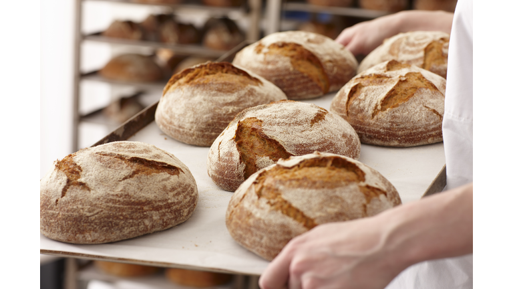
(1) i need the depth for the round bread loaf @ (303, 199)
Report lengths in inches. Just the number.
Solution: 34.0
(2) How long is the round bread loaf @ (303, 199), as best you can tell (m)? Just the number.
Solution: 0.210
